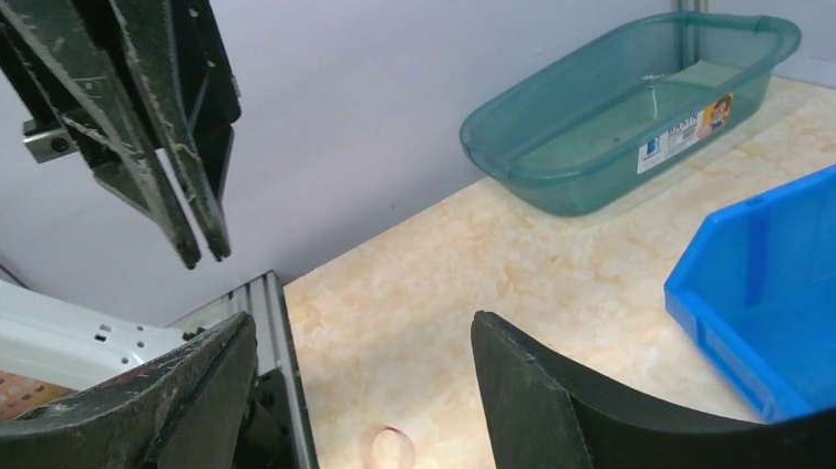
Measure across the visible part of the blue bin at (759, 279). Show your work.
Actual size ~ 15.0 cm
Opposite edges: (756, 196), (756, 408)
Size in pixels = 408 - 196 = 212 px
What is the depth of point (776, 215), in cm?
34.3
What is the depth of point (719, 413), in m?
0.352
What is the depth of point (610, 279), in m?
0.479
